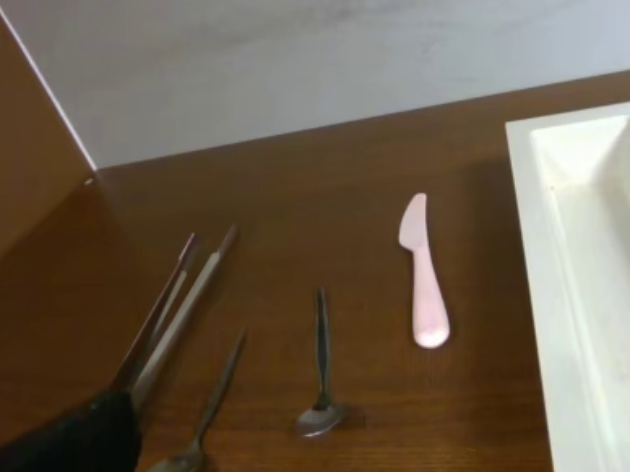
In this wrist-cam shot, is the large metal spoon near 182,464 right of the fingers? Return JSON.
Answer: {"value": false}
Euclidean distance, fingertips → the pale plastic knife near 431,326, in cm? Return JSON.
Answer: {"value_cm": 22.3}
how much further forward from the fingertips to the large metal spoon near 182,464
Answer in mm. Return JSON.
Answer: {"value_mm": 127}
